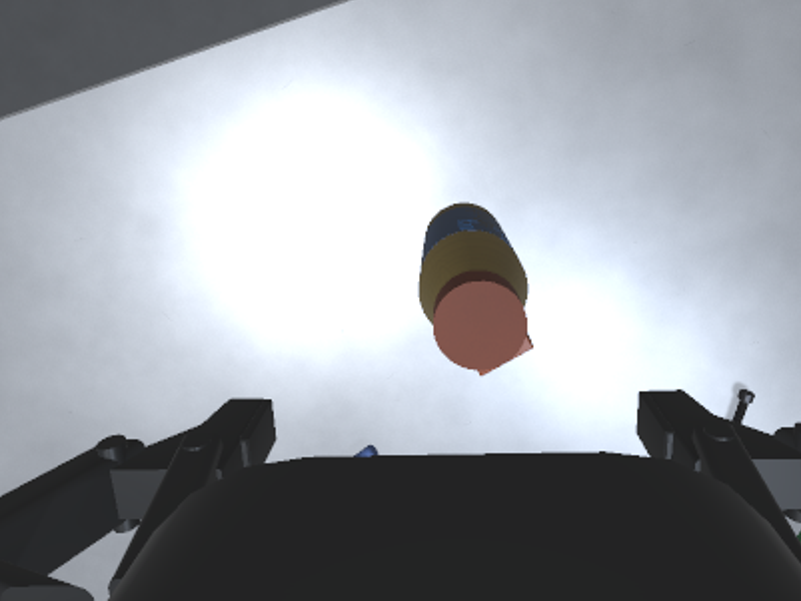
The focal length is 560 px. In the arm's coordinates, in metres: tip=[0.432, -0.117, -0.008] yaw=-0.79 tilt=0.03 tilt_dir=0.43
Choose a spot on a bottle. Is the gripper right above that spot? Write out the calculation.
Bottle: pixel (474, 298)
Going straight down, the gripper lands at: (449, 316)
Gap right in the picture ≈ 0.008 m
Gap up in the picture ≈ 0.005 m
Picture right, in the arm's axes = (cos(yaw), sin(yaw)) = (cos(-0.79), sin(-0.79)) = (0.704, -0.710)
Picture up, in the arm's axes = (-sin(yaw), cos(yaw)) = (0.710, 0.704)
Move = gap right × picture right + gap up × picture up = 0.008 × (0.704, -0.710) + 0.005 × (0.710, 0.704) = (0.009, -0.002) m
New position = tip + move = (0.432, -0.117) + (0.009, -0.002) = (0.441, -0.119) m
Length of the move = √(0.009² + (-0.002)²) = 0.009 m
Lined up (within 0.02 m)? 0.009 < 0.02, so yes
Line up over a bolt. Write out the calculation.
Bolt: pixel (744, 404)
Going straight down, the gripper lands at: (449, 316)
Gap right in the picture ≈ 0.163 m
Gap up in the picture ≈ -0.101 m
Picture right, in the arm's axes = (cos(yaw), sin(yaw)) = (cos(-0.79), sin(-0.79)) = (0.704, -0.710)
Picture up, in the arm's axes = (-sin(yaw), cos(yaw)) = (0.710, 0.704)
Move = gap right × picture right + gap up × picture up = 0.163 × (0.704, -0.710) + (-0.101) × (0.710, 0.704) = (0.043, -0.187) m
New position = tip + move = (0.432, -0.117) + (0.043, -0.187) = (0.475, -0.304) m
Length of the move = √(0.043² + (-0.187)²) = 0.192 m
Lined up before the move (within 0.02 m)? 0.192 ≥ 0.02, so no
